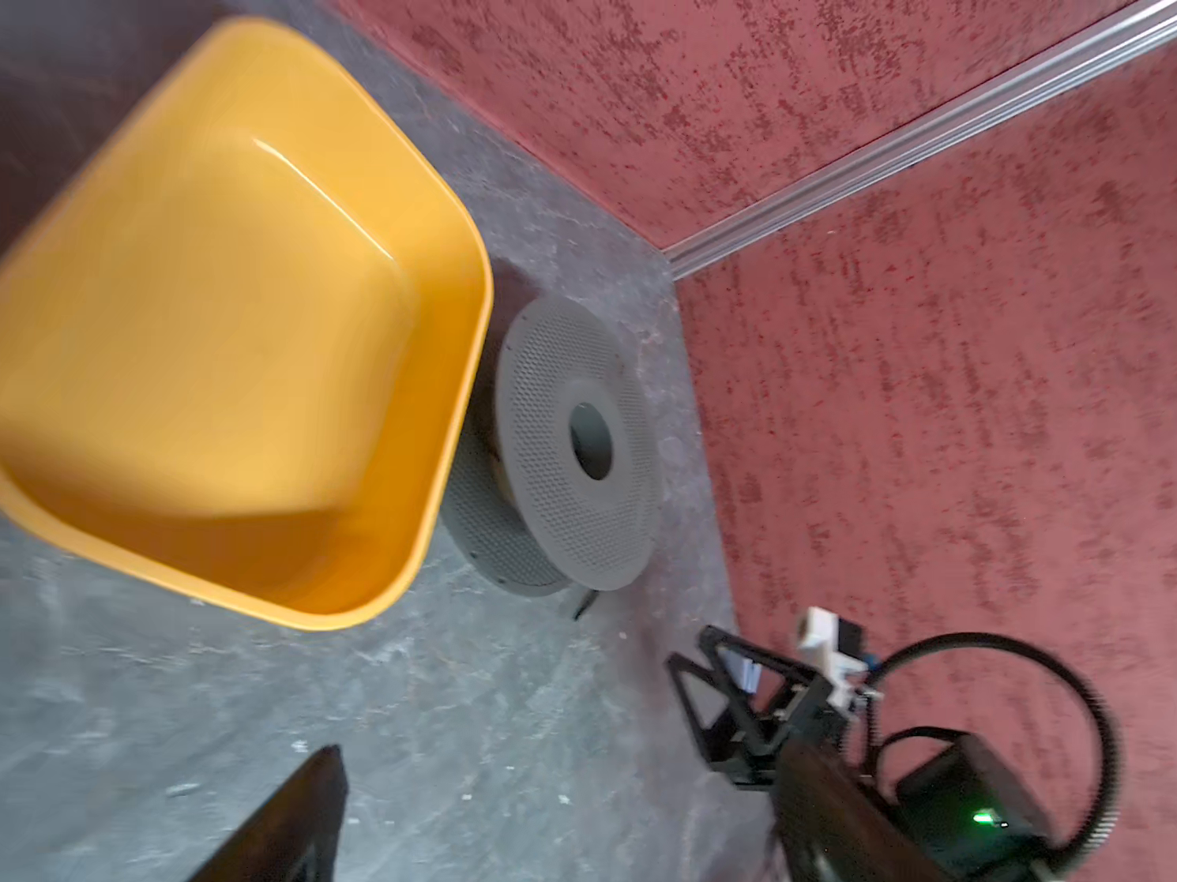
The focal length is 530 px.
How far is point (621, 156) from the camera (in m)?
0.580
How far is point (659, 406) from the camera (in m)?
0.641
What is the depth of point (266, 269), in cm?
28.2
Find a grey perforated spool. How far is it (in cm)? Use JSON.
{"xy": [590, 485], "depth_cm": 37.7}
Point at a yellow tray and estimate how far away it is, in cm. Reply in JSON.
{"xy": [205, 369], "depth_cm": 25.0}
